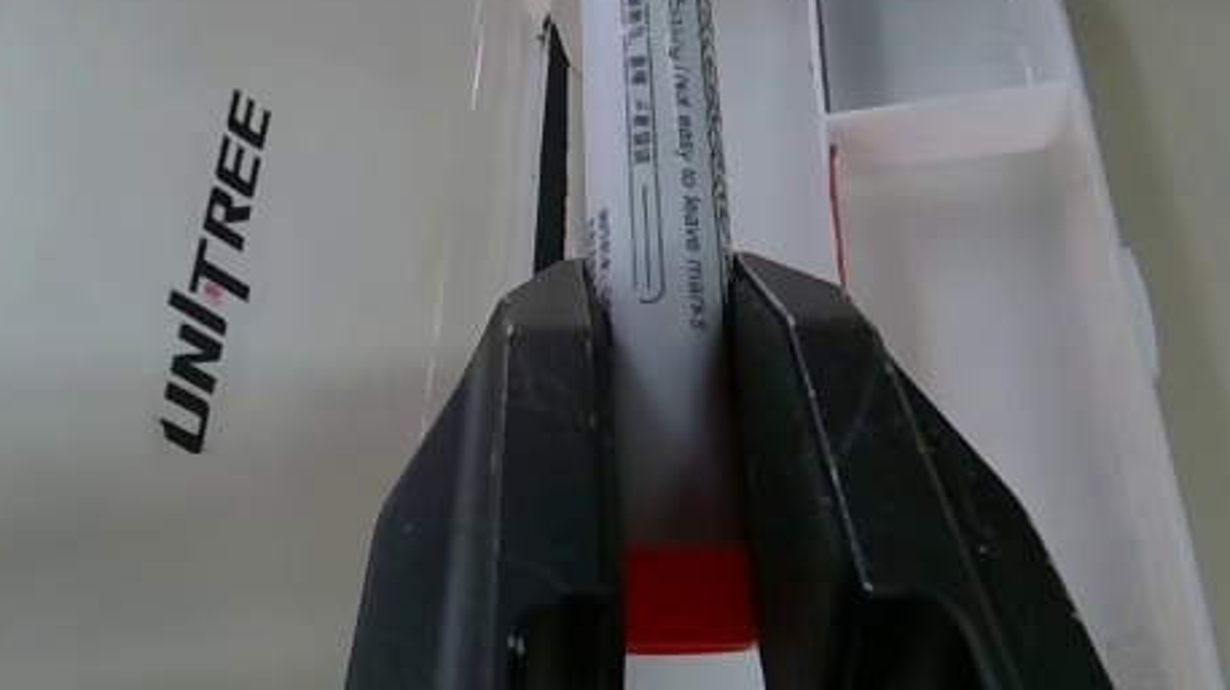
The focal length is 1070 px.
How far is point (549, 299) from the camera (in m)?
0.089
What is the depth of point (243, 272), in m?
0.144
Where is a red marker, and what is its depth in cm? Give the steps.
Location: (653, 106)
Endpoints: (583, 126), (717, 118)
Span in the image = √((717 - 583)² + (126 - 118)²) = 134 px
True span ≈ 1.2 cm
Distance from the camera = focal length · true span / span in the image = 1070 · 1.2 / 134 = 9.6 cm
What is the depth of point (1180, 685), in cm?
12.8
